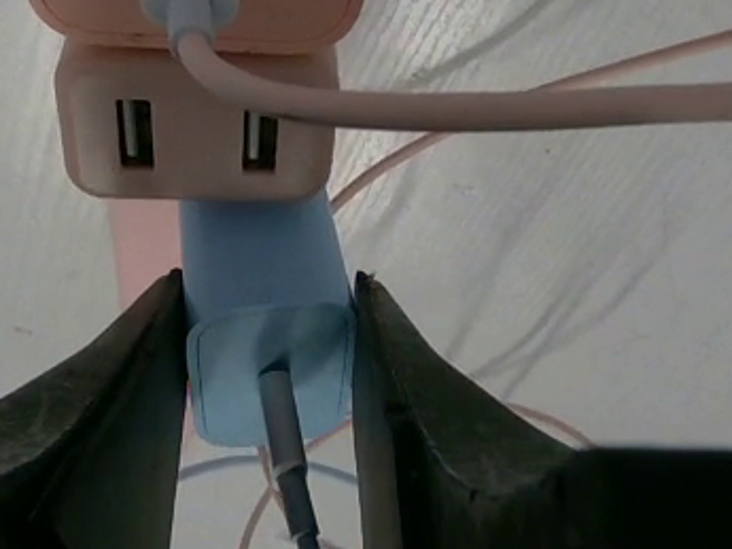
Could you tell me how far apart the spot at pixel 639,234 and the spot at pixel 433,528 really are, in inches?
About 7.5in apart.
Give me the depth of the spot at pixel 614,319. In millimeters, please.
It's about 269mm away.
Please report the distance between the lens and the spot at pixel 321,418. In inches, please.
The depth is 6.0in.
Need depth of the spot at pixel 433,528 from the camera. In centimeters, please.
Roughly 6.8cm from the viewpoint.
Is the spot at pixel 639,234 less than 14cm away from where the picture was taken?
no
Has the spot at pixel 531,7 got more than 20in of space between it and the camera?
no
